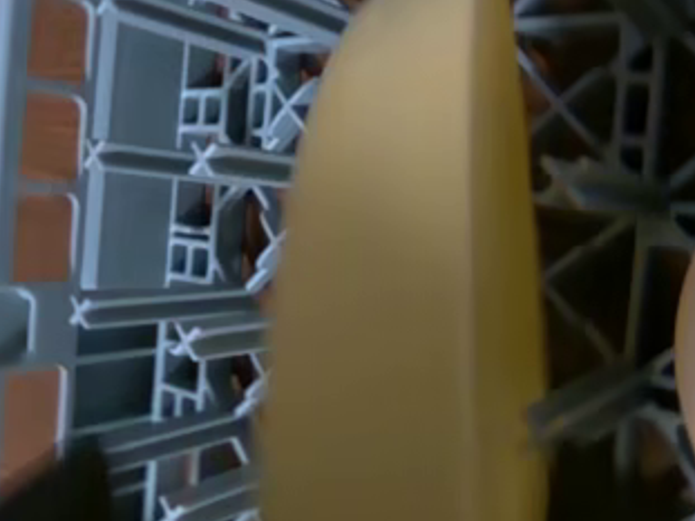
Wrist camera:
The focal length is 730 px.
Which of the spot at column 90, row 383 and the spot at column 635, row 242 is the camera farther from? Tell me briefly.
The spot at column 90, row 383, by depth.

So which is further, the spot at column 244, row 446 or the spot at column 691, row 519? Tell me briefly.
The spot at column 244, row 446.

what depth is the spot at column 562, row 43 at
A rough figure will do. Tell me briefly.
Approximately 23cm.

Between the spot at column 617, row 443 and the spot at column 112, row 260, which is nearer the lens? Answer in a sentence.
The spot at column 617, row 443 is closer to the camera.

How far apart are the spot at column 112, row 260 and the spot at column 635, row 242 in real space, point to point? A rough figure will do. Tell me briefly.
Just about 20cm.

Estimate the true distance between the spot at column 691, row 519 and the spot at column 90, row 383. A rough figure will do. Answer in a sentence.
They're about 23cm apart.

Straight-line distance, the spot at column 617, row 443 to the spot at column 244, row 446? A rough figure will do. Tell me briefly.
Around 15cm, point to point.

